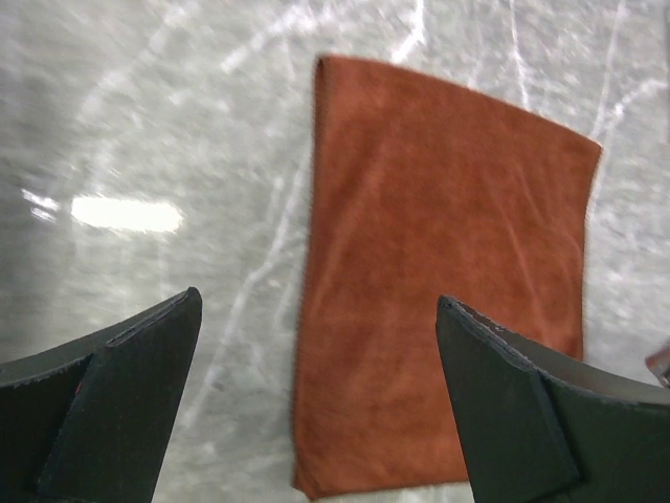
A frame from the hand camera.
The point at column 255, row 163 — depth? approx. 29.4 centimeters
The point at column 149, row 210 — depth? approx. 26.6 centimeters
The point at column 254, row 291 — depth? approx. 29.0 centimeters
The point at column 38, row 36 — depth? approx. 24.7 centimeters
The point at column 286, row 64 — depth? approx. 30.6 centimeters
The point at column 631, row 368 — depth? approx. 43.8 centimeters
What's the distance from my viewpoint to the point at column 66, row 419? approx. 7.6 centimeters
